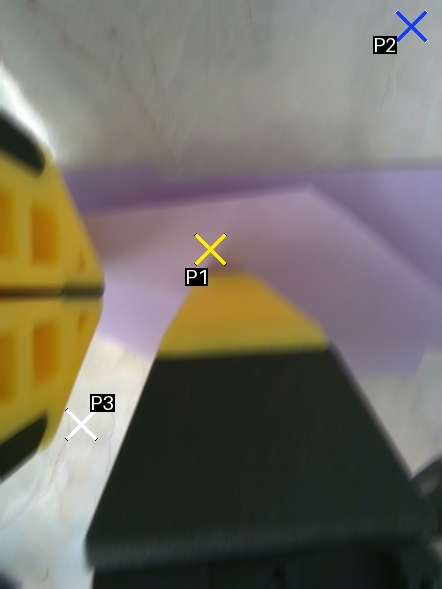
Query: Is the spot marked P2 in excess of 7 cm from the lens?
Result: Yes
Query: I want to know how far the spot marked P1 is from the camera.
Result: Roughly 12.4 cm
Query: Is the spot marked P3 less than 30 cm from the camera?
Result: Yes
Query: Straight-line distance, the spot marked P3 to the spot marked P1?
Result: Roughly 13.1 cm
